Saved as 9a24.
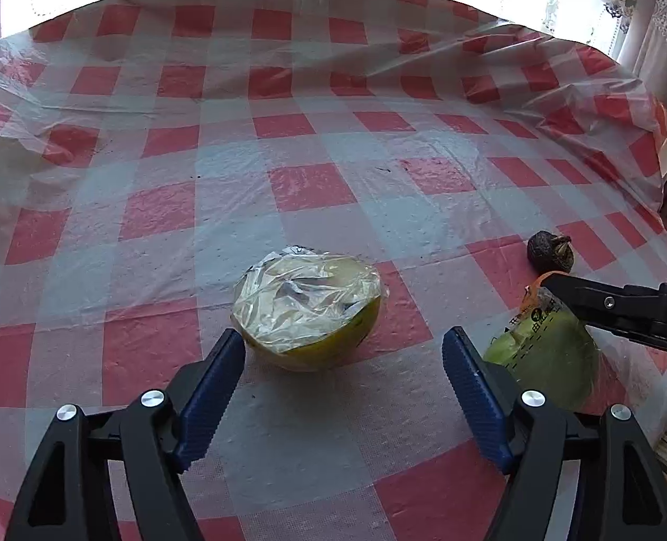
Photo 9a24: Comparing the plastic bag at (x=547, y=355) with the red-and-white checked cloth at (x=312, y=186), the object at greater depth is the red-and-white checked cloth.
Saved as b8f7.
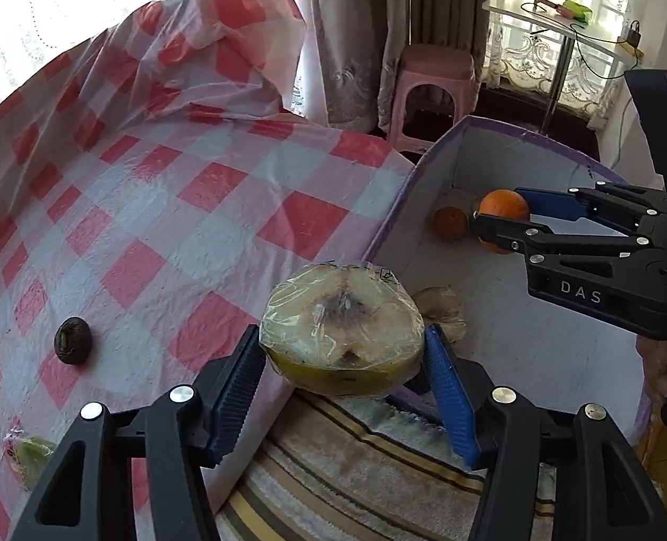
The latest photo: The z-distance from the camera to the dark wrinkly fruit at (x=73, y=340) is 7.6 in.
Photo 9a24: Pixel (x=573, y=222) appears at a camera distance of 9.8 in.
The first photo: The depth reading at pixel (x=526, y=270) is 7.9 in.
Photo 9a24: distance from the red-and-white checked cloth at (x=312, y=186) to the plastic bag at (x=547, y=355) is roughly 7.5 in
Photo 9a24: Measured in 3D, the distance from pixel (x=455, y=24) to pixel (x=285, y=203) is 19.6 in.
